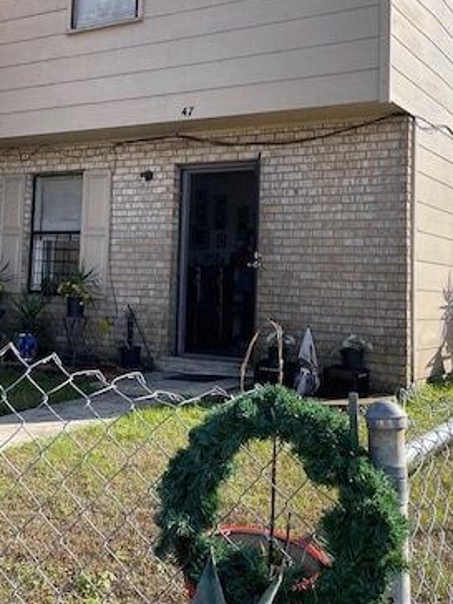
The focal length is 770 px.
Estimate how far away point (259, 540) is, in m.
1.702
